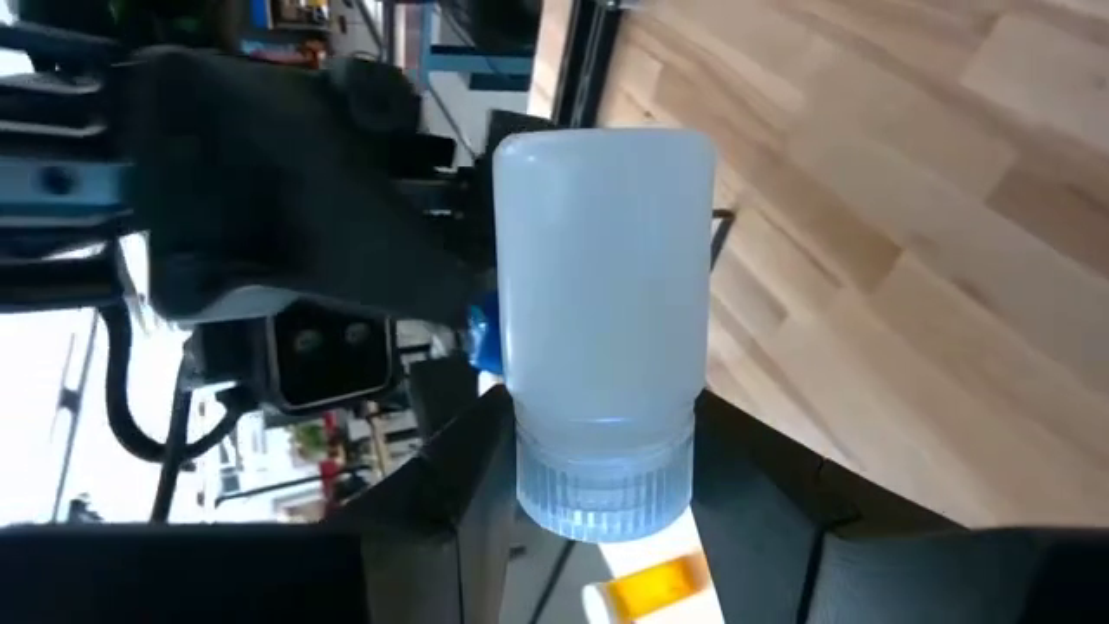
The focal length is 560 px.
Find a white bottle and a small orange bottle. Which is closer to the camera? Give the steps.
White bottle: pixel (602, 191), depth ≈ 8.1 cm
Small orange bottle: pixel (626, 598), depth ≈ 30.7 cm
Compare the depths: 8.1 < 30.7
Answer: white bottle
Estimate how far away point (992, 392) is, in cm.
30.2
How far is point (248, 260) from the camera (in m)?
0.126
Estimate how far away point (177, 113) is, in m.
0.116
